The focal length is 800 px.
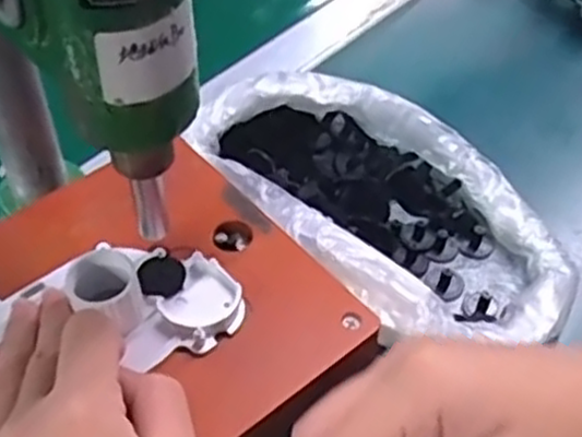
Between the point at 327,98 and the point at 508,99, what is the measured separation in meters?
0.149

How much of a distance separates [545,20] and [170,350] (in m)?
0.397

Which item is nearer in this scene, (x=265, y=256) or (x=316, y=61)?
(x=265, y=256)

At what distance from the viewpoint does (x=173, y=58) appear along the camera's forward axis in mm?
234

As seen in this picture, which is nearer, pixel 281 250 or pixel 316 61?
pixel 281 250

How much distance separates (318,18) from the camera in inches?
22.51

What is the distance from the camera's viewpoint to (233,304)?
0.326 meters

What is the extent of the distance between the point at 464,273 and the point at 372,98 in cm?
11.0

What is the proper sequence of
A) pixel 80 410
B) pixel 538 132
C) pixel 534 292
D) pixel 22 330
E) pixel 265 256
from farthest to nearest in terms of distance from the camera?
pixel 538 132, pixel 534 292, pixel 265 256, pixel 22 330, pixel 80 410

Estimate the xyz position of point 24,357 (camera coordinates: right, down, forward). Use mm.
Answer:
(-97, 51, 288)

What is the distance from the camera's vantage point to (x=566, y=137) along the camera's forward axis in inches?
19.93

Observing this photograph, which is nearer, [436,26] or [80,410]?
[80,410]

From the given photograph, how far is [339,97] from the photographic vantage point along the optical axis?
44.8cm

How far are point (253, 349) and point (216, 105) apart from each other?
0.161 m

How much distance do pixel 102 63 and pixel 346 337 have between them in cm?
15.6

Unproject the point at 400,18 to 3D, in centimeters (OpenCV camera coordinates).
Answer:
(8.1, -14.8, 58.8)

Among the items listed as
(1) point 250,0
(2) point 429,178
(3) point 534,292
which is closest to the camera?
(3) point 534,292

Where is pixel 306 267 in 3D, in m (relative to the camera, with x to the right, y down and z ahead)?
(0.007, 0.021, 0.344)

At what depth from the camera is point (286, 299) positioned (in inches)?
13.14

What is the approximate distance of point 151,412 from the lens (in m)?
0.272

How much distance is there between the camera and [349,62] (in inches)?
22.21

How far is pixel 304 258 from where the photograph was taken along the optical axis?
34.7 centimetres
